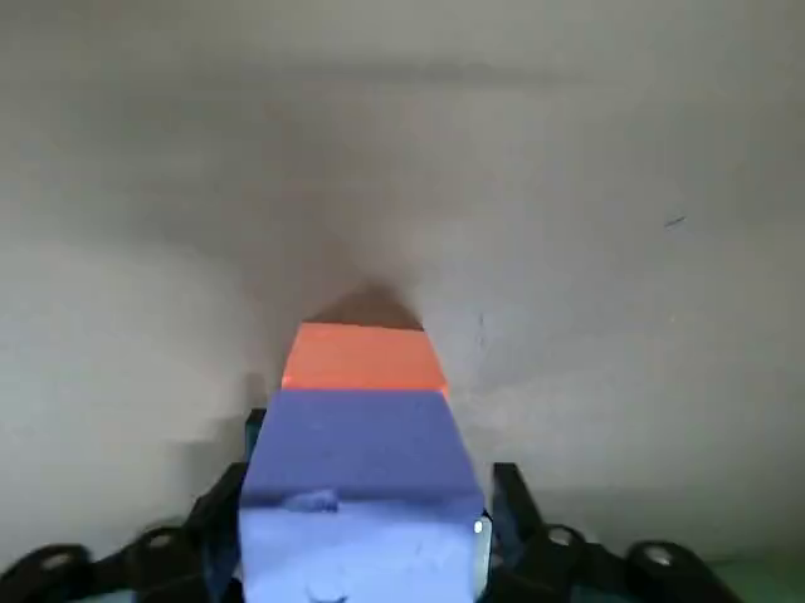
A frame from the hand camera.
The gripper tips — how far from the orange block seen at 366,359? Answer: Approx. 0.054 metres.
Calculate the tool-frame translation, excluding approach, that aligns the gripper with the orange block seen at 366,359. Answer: 0.007 metres left / 0.027 metres up.
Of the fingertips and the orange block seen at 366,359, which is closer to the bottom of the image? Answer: The fingertips.
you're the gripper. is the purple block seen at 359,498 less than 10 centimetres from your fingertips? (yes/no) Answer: Yes.
